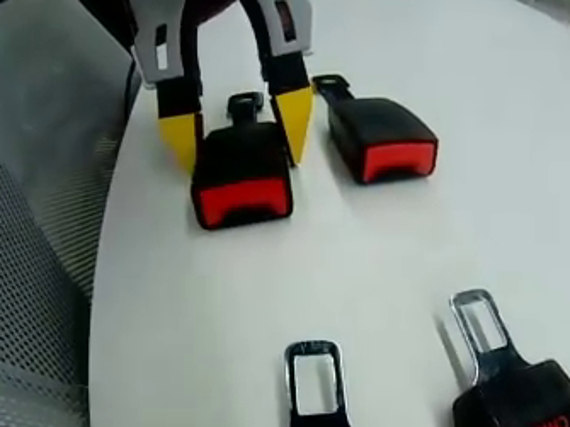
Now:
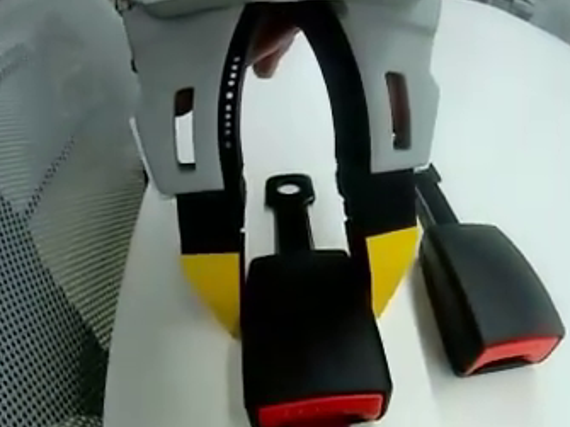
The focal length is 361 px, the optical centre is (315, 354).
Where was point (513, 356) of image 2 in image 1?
[399, 164]
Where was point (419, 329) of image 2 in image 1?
[328, 174]
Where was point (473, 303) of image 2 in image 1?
[355, 137]
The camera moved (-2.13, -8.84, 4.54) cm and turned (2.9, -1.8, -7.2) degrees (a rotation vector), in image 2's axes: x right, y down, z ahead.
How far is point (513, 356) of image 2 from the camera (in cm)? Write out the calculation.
Same point in image 1: (399, 164)
Lens distortion: too large to triangulate
Depth ≈ 13.8 cm
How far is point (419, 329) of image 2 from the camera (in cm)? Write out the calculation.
Same point in image 1: (328, 174)
Lens distortion: too large to triangulate
Depth ≈ 16.6 cm
